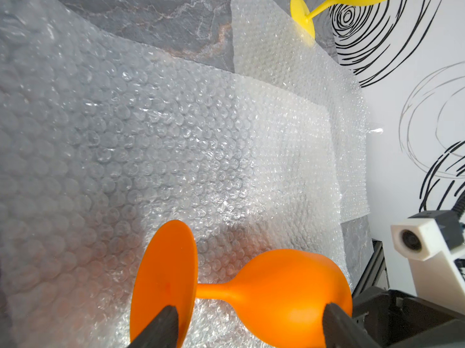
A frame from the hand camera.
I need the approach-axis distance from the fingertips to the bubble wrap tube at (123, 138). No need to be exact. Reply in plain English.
The bubble wrap tube at (123, 138): 8 cm.
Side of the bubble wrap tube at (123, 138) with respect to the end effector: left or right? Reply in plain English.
My answer: left.
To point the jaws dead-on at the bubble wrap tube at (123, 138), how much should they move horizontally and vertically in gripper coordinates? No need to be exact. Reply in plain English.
Move 8 cm to the left and 5 cm up.
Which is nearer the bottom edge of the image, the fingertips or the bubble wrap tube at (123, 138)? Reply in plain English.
The fingertips are closer to the bottom edge than the bubble wrap tube at (123, 138).
